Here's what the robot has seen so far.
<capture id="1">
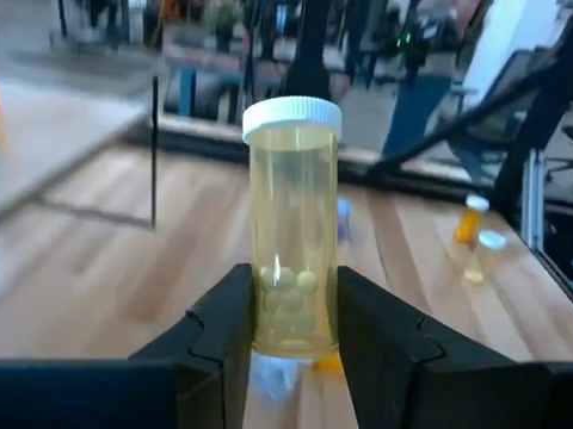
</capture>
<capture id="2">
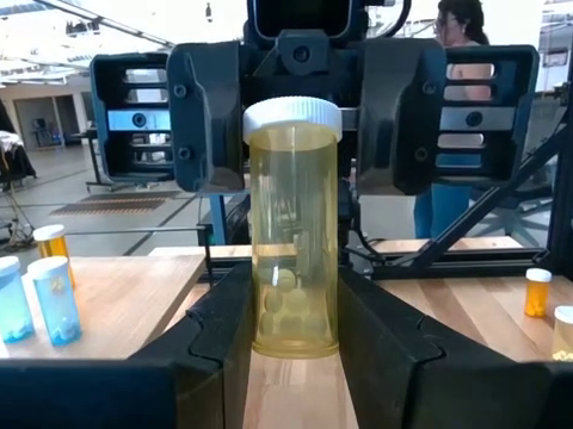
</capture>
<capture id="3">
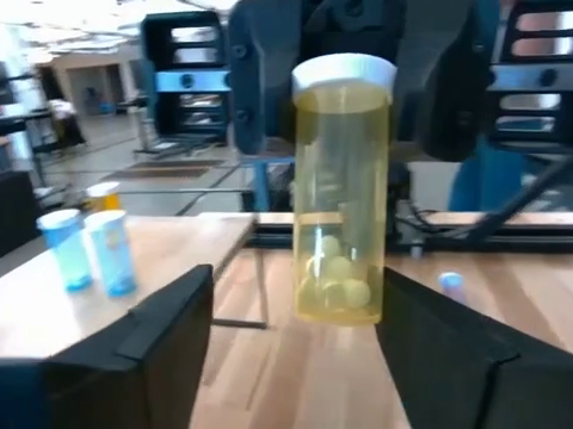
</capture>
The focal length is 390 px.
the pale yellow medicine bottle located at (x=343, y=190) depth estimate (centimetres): 10
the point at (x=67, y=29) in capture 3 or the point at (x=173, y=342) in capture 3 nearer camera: point at (x=173, y=342) in capture 3
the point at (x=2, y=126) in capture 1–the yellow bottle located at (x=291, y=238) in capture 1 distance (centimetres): 30
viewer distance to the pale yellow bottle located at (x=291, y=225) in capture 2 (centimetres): 11
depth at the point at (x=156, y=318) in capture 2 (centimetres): 30
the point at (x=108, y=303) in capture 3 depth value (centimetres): 28
